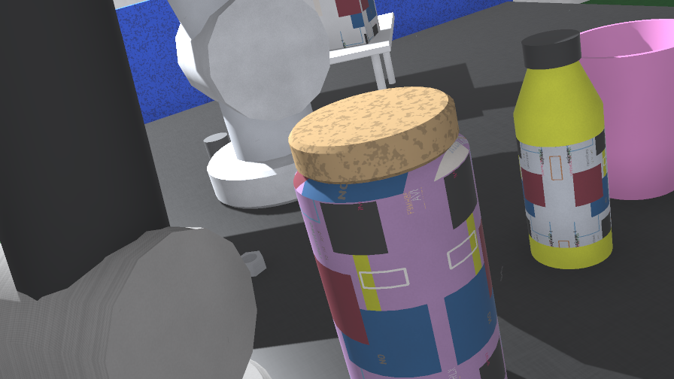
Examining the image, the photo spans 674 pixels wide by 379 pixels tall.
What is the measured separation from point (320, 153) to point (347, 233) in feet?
0.103

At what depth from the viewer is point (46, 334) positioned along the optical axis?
0.704ft

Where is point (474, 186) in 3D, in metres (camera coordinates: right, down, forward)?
(0.053, -0.001, 0.239)

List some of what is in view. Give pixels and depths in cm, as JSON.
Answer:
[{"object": "bottle", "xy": [563, 154], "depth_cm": 33.5}, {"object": "cup", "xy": [635, 103], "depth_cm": 38.1}, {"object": "jar", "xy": [399, 235], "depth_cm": 22.1}, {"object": "nut", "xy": [254, 262], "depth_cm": 44.4}]

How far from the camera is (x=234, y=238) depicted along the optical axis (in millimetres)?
514

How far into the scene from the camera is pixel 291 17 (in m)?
0.511

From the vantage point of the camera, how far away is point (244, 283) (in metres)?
0.259

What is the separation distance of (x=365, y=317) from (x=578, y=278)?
172 mm

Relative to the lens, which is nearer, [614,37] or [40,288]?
[40,288]

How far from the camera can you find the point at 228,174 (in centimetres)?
55.4

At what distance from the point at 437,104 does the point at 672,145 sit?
24.4 cm

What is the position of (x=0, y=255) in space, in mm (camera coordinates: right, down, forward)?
(-135, 26, 247)

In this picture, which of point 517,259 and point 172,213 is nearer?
point 517,259

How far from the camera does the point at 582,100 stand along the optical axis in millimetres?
327

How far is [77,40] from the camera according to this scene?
20.4cm

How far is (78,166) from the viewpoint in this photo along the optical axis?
0.685 feet

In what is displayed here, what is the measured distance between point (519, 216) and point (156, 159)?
1.611ft

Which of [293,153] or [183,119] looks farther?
[183,119]
